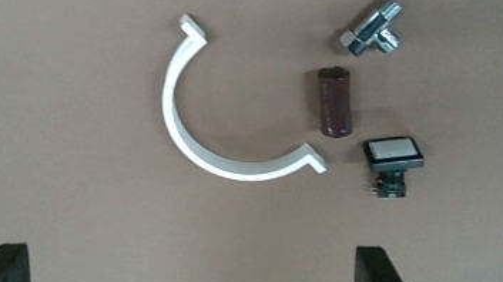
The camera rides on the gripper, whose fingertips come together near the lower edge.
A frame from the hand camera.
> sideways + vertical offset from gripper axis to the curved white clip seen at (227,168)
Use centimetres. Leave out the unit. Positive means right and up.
(1.0, -6.8)
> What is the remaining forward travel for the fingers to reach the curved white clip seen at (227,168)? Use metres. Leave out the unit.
0.370
